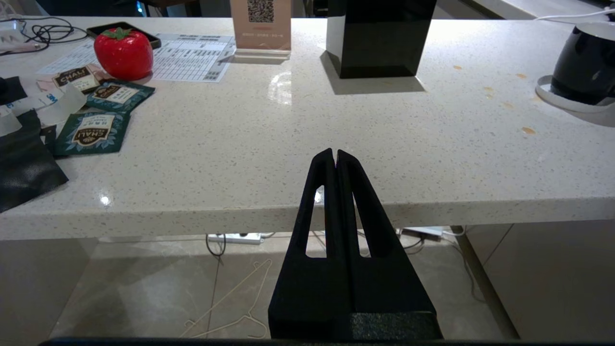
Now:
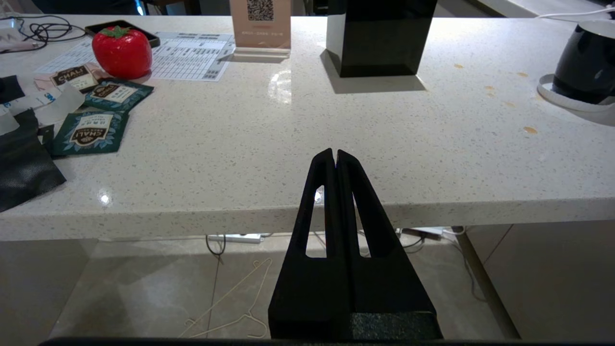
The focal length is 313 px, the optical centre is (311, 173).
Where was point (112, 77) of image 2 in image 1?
[114, 78]
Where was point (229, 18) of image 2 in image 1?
[230, 20]
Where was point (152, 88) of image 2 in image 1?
[153, 89]
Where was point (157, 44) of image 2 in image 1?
[158, 45]
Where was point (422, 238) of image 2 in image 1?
[421, 239]
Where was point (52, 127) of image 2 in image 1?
[54, 127]
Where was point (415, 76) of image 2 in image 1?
[414, 77]
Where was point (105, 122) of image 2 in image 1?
[107, 122]
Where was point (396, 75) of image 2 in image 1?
[395, 76]
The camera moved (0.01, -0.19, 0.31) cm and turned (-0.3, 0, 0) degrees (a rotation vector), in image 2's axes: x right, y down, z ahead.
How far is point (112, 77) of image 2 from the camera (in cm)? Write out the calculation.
In image 1: (114, 78)
Lens distortion: small
With the camera's turn undone = (114, 78) rotated by (0.3, 0, 0) degrees = (114, 76)
Parallax in x = 114 - 112 = 2 px, too small to triangulate
Depth by eye ≈ 47.7 cm
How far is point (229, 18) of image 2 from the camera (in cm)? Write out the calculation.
In image 1: (230, 20)
Lens distortion: small
With the camera's turn undone = (230, 20) rotated by (0.3, 0, 0) degrees = (230, 18)
Parallax in x = 230 - 229 = 1 px, too small to triangulate
Depth by eye ≈ 73.0 cm
